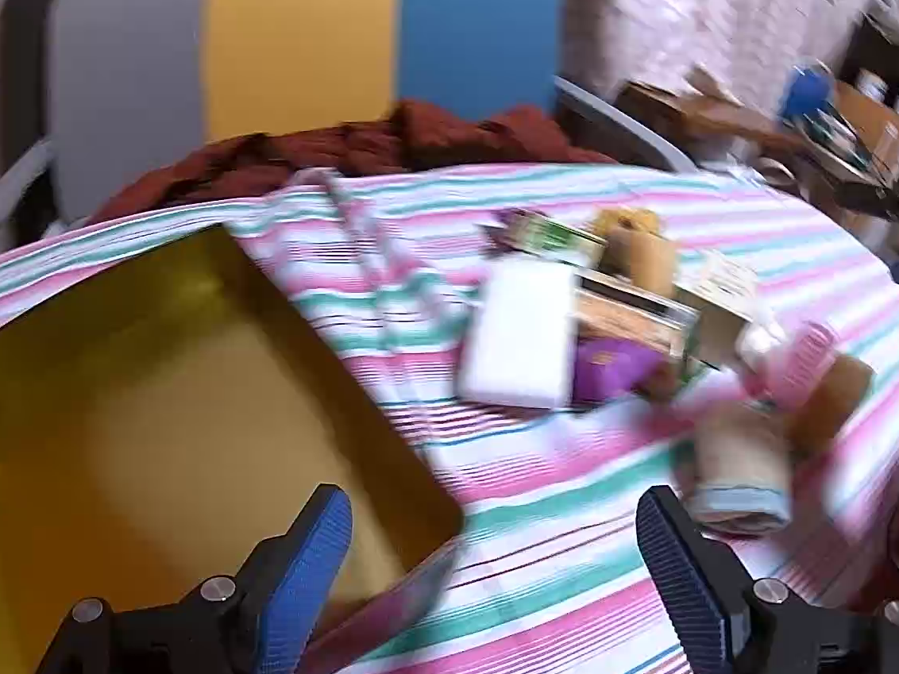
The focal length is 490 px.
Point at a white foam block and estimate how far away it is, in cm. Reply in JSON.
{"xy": [518, 352], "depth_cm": 28.1}
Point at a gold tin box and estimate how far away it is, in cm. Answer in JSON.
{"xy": [152, 421], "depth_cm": 23.8}
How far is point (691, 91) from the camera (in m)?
1.14
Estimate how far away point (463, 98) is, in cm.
92.7
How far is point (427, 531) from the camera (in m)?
0.23
